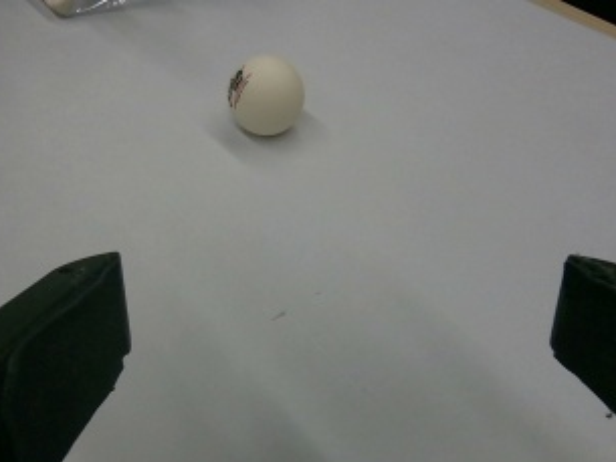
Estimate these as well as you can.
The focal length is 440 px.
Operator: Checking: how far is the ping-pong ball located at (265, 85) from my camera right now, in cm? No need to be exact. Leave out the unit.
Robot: 21
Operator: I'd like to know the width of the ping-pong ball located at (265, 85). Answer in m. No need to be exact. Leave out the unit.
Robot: 0.04
